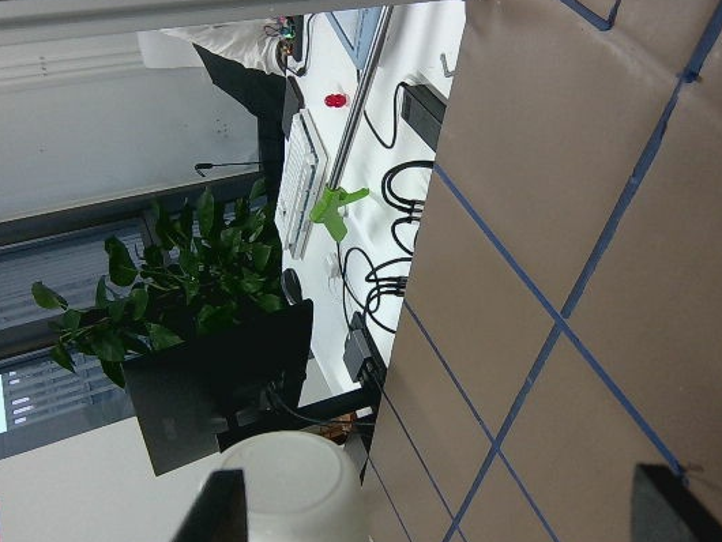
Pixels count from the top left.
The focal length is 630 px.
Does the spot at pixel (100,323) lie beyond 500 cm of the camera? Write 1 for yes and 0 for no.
0
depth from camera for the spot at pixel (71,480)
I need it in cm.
254.3 cm, roughly.
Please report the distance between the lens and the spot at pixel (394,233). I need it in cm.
Somewhere near 88.4 cm.
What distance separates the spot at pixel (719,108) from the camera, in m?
Roughly 0.371 m from the viewpoint.
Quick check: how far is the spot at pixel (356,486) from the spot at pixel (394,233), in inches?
~26.2 in
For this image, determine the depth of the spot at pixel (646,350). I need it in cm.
48.1 cm.
